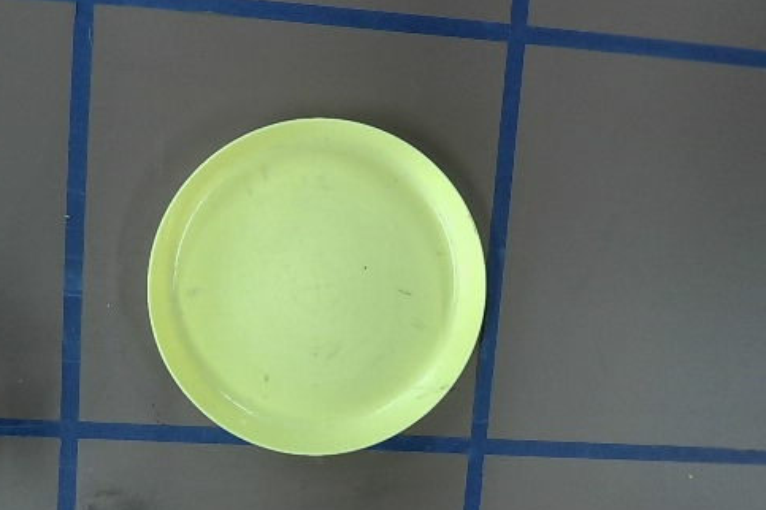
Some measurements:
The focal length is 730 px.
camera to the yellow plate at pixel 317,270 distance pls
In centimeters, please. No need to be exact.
In this image, the depth of the yellow plate at pixel 317,270 is roughly 41 centimeters.
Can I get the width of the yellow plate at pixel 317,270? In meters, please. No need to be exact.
The width of the yellow plate at pixel 317,270 is 0.19 meters.
